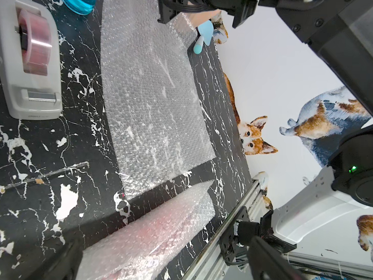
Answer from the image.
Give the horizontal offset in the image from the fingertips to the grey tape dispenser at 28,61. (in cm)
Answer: Around 14.7 cm left.
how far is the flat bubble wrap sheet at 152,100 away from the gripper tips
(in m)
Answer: The gap is 0.312 m.
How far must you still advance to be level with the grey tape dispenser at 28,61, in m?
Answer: 0.141 m ahead.
